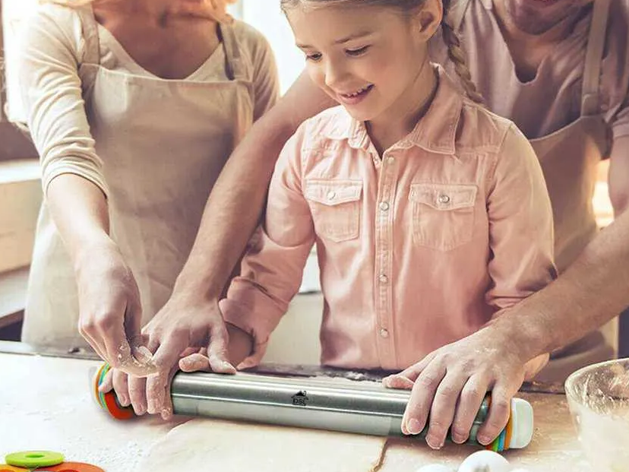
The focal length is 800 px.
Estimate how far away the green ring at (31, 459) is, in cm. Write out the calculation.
Endpoints: (4, 460), (64, 460)
True size ≈ 5.2 cm
Apparent size = 64 - 4 = 60 px
Distance from the camera = focal length · true size / apparent size = 800 · 5.2 / 60 = 69.3 cm
